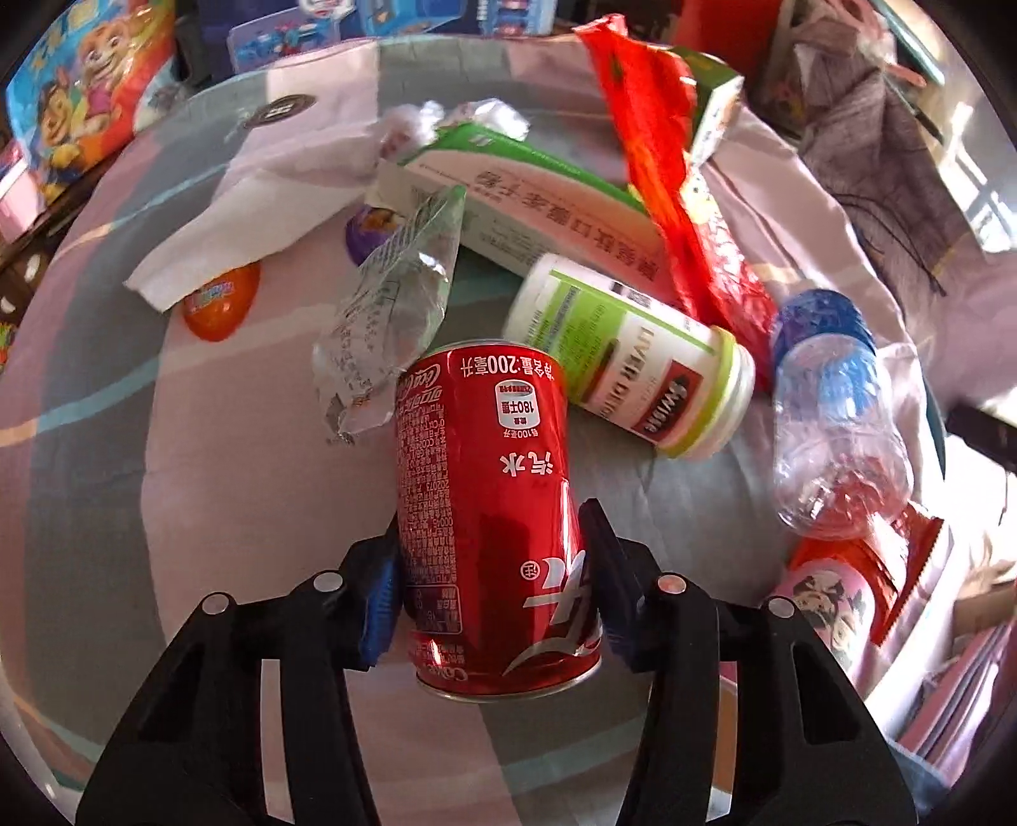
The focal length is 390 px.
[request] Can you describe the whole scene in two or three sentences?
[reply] A black gripper holds a red can in the middle of the view, over a cloth with pink and grey-green stripes. Around it lie a white and green supplement bottle, a clear plastic bottle with a blue cap, a box, wrappers and small egg-shaped items. Colourful packaging with cartoon characters is visible in the background.
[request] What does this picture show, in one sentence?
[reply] A black two-fingered gripper is holding a red drink can above a cluttered, striped cloth surface.
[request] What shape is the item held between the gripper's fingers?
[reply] A cylinder.
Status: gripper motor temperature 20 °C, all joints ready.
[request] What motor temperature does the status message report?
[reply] The reported motor temperature is 20 °C.
[request] How wide does the hand have to open to take the red cola can at 490,509, in m? Round it.
[reply] around 0.05 m
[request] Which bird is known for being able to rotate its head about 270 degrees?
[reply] The owl can rotate its head about 270 degrees.
